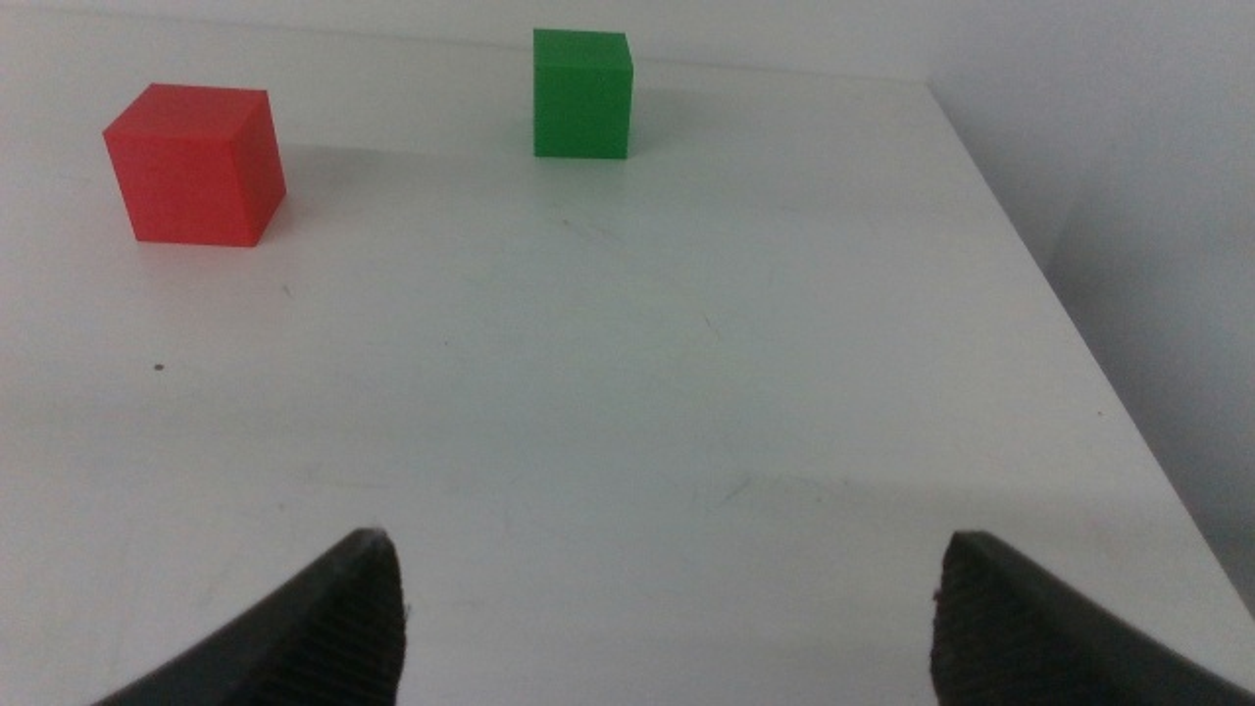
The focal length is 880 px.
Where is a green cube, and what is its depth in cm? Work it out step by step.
Location: (581, 59)
Edge pixels: (534, 94), (630, 94)
Apparent span = 630 - 534 = 96 px
True span: about 4.9 cm
Distance = focal length * true span / apparent span = 880 * 4.9 / 96 = 44.9 cm
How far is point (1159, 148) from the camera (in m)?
0.562
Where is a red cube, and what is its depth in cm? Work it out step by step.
Location: (189, 140)
Edge pixels: (113, 160), (281, 169)
Apparent span = sqrt((281 - 113)^2 + (169 - 160)^2) = 168 px
True span: about 7.0 cm
Distance = focal length * true span / apparent span = 880 * 7.0 / 168 = 36.7 cm
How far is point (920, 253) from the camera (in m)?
0.426
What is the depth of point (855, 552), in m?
0.281
